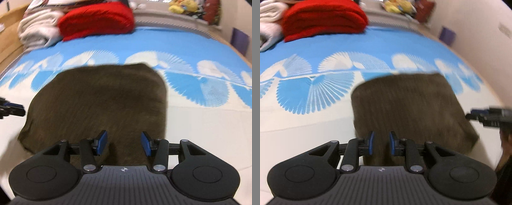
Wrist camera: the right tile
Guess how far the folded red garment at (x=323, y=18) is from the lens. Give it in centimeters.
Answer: 48.2 cm
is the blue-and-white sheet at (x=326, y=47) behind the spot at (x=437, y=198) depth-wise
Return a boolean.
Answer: true
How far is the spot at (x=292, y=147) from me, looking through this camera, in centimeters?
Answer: 17.4 cm
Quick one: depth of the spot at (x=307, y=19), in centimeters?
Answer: 43.3 cm
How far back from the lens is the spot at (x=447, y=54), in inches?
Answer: 31.2 in
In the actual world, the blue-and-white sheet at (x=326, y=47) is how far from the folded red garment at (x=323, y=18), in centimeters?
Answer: 25.5 cm
